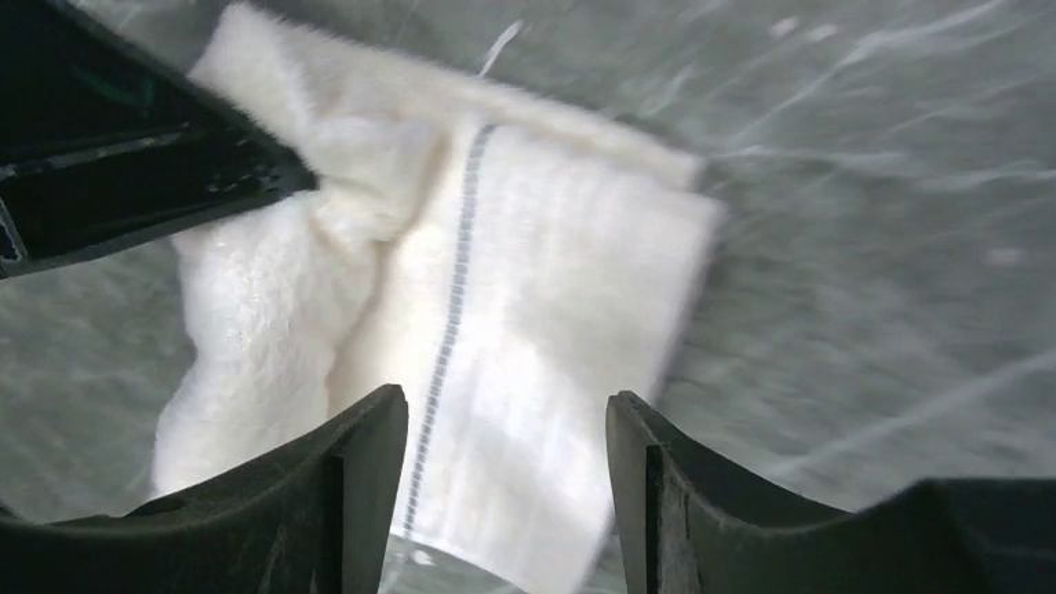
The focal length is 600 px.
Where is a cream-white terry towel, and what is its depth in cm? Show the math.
Location: (536, 217)
Edges: (175, 240), (654, 391)
Span in pixels = √((654 - 175)² + (391 - 240)²) = 502 px
True span ≈ 15.5 cm
Distance from the camera = focal length × true span / span in pixels = 600 × 15.5 / 502 = 18.5 cm
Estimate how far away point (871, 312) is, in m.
0.185
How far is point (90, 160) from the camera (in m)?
0.143
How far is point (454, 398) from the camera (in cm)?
21.1
